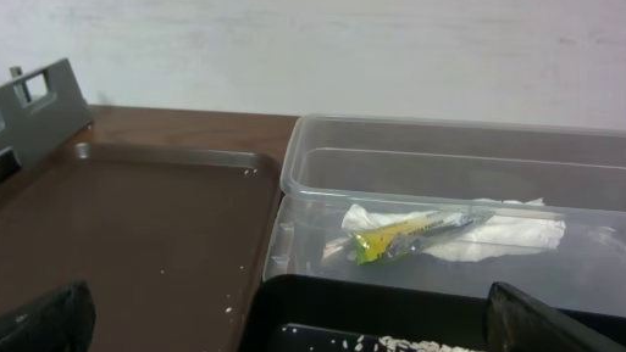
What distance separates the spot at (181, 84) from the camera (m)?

0.61 m

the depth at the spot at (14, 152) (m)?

0.44 m

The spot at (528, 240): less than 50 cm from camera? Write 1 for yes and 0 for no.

1

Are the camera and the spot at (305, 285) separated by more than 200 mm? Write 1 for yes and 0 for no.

1

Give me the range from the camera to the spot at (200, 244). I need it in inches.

14 in

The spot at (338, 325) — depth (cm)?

29 cm

